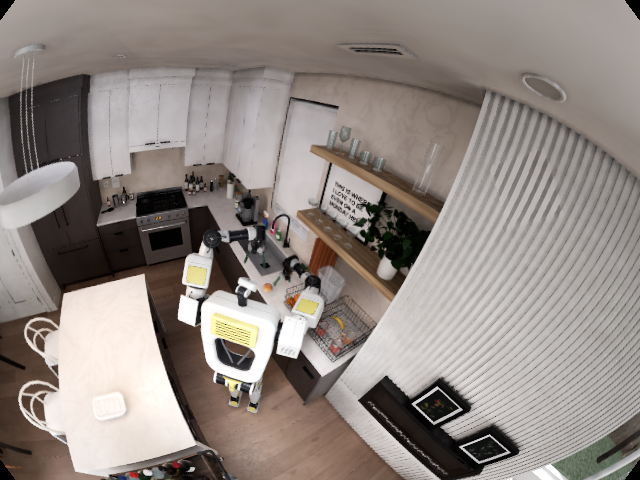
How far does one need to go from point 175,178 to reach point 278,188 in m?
1.776

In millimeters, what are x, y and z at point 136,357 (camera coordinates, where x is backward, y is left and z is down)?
(-1111, 1259, 806)

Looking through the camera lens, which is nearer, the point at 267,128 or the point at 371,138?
the point at 371,138

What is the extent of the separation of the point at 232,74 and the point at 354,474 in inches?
184.86

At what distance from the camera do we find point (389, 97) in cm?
130.8

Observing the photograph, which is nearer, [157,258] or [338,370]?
[338,370]

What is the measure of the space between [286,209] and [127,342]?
2.089 metres

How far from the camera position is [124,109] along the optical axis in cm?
177.4

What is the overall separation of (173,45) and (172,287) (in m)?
2.857

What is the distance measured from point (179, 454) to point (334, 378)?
1.429 metres

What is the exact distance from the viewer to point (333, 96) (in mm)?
1674

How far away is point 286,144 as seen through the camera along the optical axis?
7.881ft

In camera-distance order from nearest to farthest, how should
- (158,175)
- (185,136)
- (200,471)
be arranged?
1. (200,471)
2. (185,136)
3. (158,175)

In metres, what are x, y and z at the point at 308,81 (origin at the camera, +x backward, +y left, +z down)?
(-1.852, 0.108, -1.493)

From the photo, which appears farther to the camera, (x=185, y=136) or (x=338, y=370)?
(x=185, y=136)

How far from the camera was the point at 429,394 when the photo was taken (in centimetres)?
104.5

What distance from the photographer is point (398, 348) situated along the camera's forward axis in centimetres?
124.8

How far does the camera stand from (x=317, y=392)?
1.823 m

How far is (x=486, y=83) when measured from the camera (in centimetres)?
56.0

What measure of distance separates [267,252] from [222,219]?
71.9 centimetres

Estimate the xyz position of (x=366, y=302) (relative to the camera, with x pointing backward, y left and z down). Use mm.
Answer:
(-1862, -385, 517)

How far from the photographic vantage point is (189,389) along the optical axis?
5.729ft

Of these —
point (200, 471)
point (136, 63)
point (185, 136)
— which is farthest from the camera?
point (185, 136)
